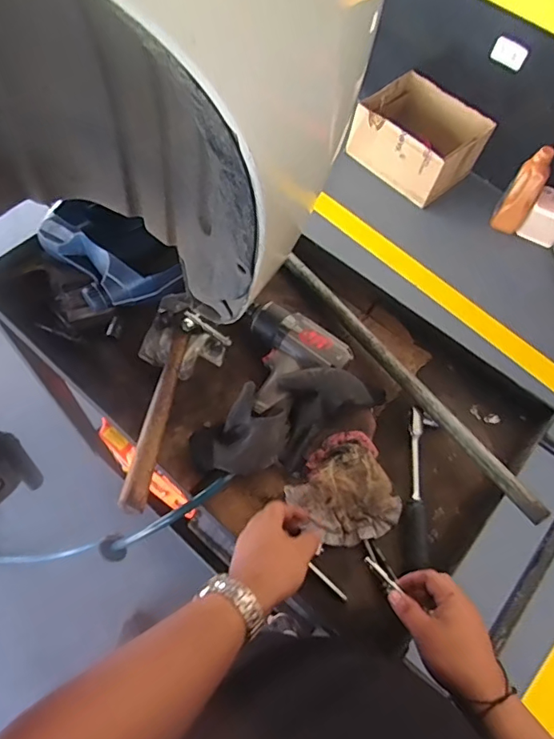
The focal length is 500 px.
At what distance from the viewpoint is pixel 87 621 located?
52.60 inches

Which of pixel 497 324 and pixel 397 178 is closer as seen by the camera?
pixel 497 324

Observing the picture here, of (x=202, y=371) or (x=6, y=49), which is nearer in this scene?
(x=6, y=49)

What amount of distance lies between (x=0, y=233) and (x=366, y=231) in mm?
1332

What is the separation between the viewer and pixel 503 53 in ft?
6.248

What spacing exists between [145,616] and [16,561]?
1.278 feet

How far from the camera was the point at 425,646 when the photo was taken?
0.488 m

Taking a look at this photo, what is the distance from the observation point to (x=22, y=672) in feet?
4.139

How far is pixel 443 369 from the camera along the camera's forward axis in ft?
2.670

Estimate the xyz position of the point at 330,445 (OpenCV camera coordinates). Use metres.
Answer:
(0.073, 0.106, 0.702)

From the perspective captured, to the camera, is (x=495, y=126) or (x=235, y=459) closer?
(x=235, y=459)

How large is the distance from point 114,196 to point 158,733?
0.483m

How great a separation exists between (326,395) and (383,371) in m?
0.126

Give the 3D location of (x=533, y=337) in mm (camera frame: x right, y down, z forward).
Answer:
(1055, -131, 2131)

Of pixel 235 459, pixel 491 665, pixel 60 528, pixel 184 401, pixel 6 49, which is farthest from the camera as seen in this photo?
pixel 60 528

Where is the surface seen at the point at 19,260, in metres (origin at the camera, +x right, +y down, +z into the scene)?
(-0.413, -0.174, 0.776)

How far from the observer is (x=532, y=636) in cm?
169.5

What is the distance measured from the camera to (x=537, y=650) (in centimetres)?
169.0

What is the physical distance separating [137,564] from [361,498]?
947mm

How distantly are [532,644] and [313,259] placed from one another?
5.184ft

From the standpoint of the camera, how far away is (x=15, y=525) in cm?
137.2

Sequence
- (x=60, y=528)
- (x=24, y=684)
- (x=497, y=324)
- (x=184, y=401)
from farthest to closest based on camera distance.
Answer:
(x=497, y=324), (x=60, y=528), (x=24, y=684), (x=184, y=401)

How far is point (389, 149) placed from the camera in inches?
79.70
